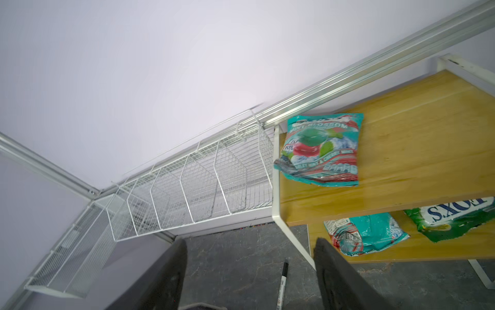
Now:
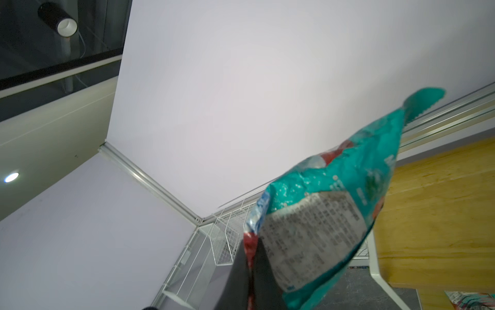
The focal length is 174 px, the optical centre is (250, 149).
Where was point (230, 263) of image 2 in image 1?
[136, 236]
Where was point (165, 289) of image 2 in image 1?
[31, 283]
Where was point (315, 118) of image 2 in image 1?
[237, 62]
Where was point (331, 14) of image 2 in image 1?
out of view
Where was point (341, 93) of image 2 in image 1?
[264, 34]
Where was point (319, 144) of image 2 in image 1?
[240, 96]
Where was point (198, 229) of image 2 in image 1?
[93, 203]
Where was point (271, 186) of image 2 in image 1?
moved
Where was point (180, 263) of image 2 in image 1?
[60, 246]
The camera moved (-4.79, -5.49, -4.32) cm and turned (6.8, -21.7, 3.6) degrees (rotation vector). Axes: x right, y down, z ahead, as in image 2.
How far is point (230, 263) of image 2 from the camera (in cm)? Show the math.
Same point in image 1: (136, 236)
Lens distortion: small, but non-square pixels can throw off triangulation
Depth ≈ 66.4 cm
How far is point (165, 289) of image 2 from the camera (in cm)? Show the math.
Same point in image 1: (31, 283)
Lens distortion: small, but non-square pixels can throw off triangulation
Depth ≈ 68.6 cm
